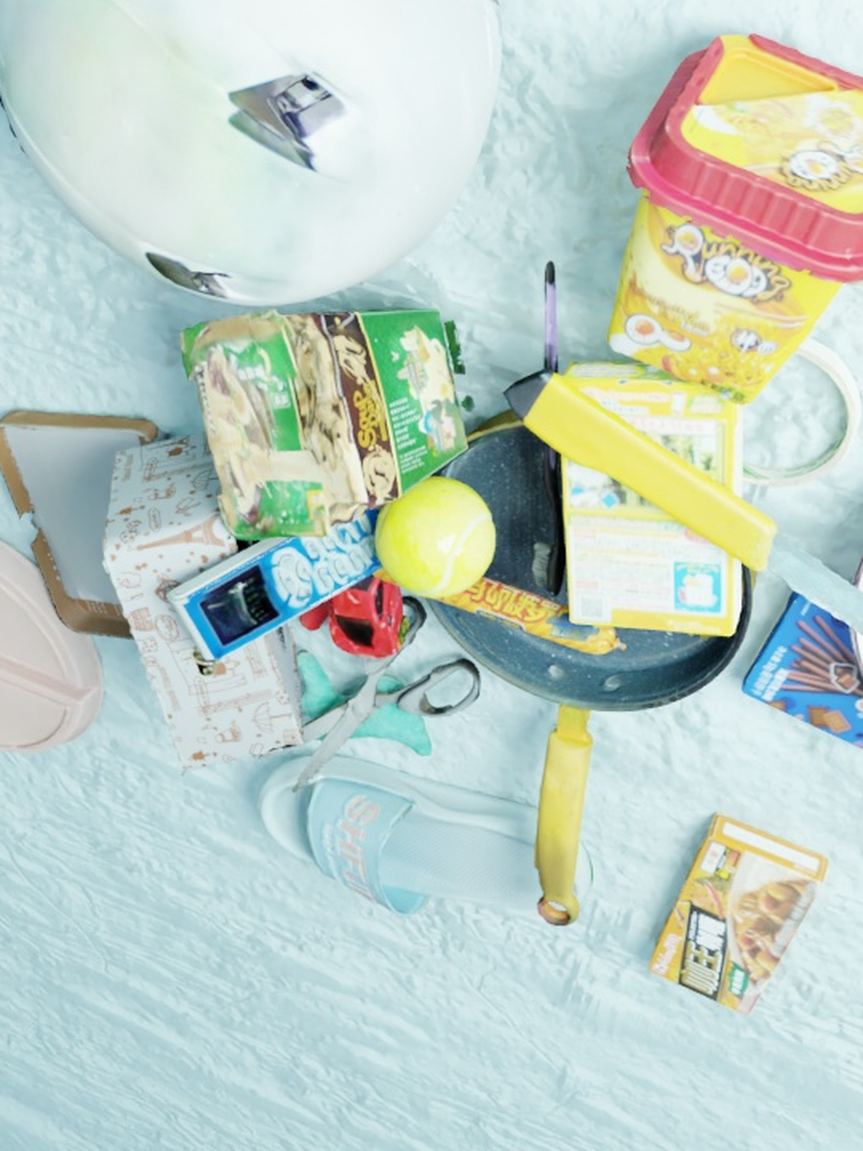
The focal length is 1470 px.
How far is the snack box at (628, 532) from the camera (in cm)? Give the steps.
Edge pixels: (650, 367), (650, 629)
Actual size ≈ 13.3 cm
Size in the image = 629 - 367 = 262 px
Distance from the camera = focal length · actual size / size in the image = 1470 · 13.3 / 262 = 74.6 cm
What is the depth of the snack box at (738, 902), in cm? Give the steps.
Edge pixels: (773, 836), (700, 994)
Actual size ≈ 11.5 cm
Size in the image = √((773 - 700)² + (994 - 836)²) = 174 px
Distance from the camera = focal length · actual size / size in the image = 1470 · 11.5 / 174 = 97.2 cm
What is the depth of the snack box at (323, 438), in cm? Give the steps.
Edge pixels: (202, 423), (463, 423)
Actual size ≈ 13.9 cm
Size in the image = 463 - 202 = 261 px
Distance from the camera = focal length · actual size / size in the image = 1470 · 13.9 / 261 = 78.3 cm
